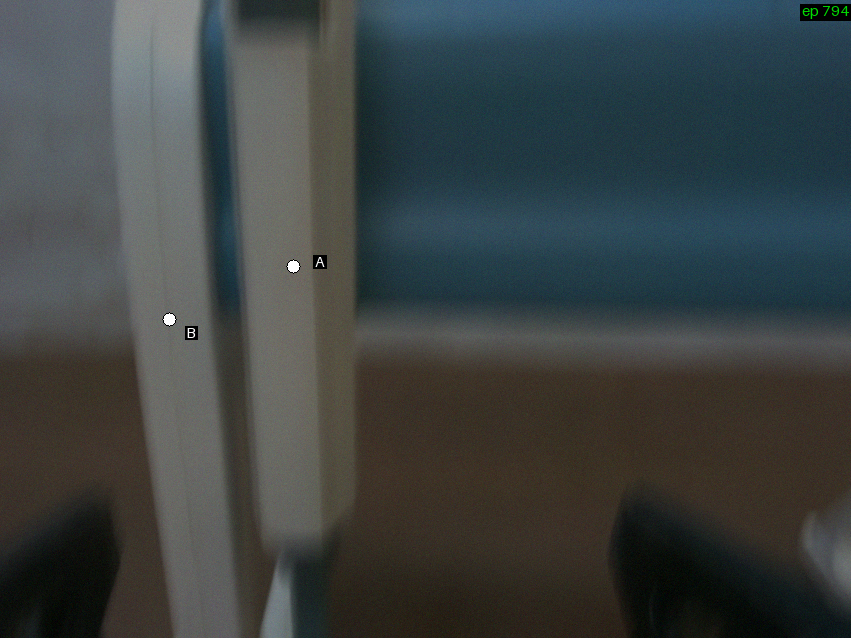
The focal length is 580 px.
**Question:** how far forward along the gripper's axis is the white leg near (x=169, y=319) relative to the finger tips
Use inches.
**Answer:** 2.0 inches

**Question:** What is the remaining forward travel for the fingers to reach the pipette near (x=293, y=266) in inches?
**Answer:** 1.4 inches

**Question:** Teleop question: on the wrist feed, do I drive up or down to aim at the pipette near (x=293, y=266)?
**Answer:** up

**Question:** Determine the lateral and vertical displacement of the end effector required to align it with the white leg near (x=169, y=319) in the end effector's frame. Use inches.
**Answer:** 1.9 inches to the left and 0.3 inches up

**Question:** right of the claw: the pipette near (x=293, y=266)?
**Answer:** no

